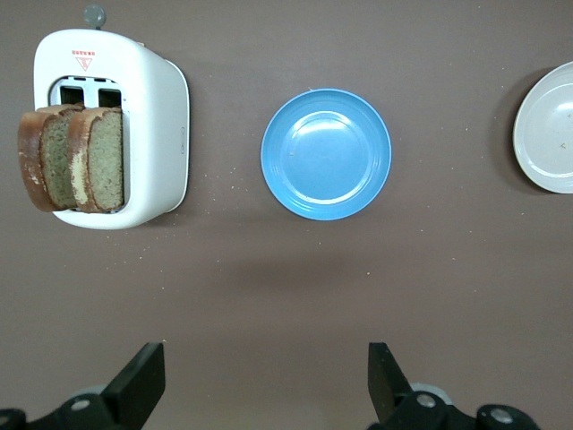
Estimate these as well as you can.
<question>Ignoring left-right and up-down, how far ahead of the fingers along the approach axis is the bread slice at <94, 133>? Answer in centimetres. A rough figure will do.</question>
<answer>Looks like 17 cm.</answer>
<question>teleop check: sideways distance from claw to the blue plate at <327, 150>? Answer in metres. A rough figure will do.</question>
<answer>Close to 0.07 m right.</answer>
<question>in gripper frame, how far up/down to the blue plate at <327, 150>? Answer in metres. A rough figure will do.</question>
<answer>The gripper should go 0.14 m up.</answer>
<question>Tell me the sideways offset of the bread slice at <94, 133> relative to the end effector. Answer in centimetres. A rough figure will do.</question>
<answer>Estimate: 18 cm left.</answer>
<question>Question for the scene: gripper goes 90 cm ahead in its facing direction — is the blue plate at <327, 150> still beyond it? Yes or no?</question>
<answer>No.</answer>
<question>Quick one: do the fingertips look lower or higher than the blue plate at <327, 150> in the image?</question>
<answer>The fingertips are lower in the image.</answer>
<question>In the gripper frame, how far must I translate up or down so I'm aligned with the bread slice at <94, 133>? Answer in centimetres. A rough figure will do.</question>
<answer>Shift 13 cm up.</answer>
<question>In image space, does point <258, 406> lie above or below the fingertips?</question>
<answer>Point <258, 406> appears below the fingertips in the 2D image.</answer>
